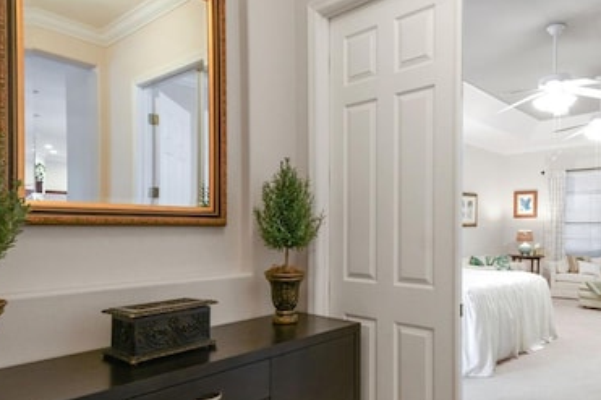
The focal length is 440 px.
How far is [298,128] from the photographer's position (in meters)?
2.48

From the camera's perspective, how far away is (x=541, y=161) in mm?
8193

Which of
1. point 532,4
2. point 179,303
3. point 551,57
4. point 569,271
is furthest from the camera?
point 569,271

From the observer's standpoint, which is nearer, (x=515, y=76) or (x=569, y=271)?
(x=515, y=76)

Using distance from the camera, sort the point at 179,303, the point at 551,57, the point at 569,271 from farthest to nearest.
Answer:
1. the point at 569,271
2. the point at 551,57
3. the point at 179,303

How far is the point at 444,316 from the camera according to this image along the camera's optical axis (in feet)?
6.08

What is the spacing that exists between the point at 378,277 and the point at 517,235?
7.34 meters

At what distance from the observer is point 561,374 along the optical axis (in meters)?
3.58

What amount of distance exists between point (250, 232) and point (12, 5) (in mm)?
1252

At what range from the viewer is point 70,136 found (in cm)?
177

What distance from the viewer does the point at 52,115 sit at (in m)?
1.73

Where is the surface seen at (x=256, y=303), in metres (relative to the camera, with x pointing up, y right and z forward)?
(-0.54, -0.21, 2.24)

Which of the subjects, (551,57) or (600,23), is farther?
(551,57)

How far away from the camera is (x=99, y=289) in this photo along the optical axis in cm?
174

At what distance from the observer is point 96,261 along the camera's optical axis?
70.6 inches

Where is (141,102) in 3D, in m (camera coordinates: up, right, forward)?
(0.40, -0.66, 1.98)

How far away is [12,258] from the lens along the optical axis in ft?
5.25

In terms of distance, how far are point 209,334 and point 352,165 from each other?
1096mm

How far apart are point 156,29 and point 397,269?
153cm

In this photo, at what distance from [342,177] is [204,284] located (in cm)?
88

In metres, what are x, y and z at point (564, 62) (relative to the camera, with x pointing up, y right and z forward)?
(1.53, 2.97, 4.80)

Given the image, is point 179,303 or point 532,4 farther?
point 532,4

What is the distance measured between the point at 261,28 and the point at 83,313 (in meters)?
1.61
